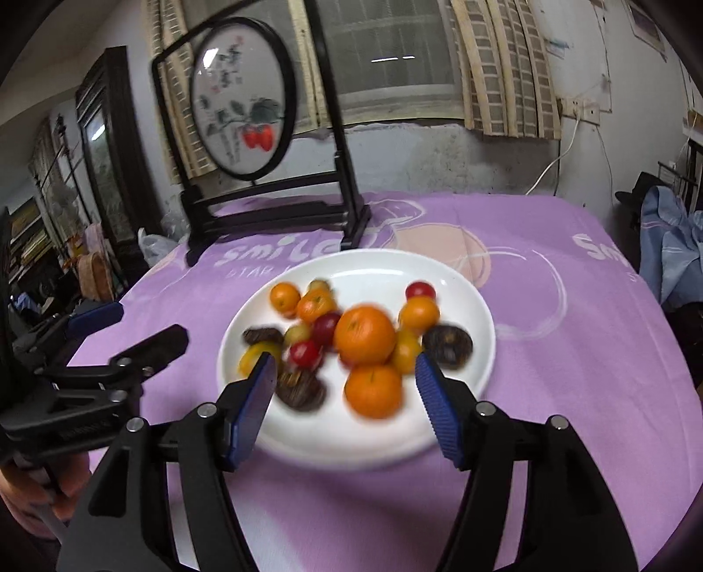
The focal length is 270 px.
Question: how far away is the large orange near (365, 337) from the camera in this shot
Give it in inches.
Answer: 7 inches

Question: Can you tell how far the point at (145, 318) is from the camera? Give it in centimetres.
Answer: 35 centimetres

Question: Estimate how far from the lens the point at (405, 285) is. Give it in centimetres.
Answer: 30 centimetres

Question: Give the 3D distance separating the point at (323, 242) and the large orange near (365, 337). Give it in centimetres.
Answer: 27 centimetres

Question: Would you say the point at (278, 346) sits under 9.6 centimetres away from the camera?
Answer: no

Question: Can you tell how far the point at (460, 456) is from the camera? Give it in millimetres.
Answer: 64 millimetres

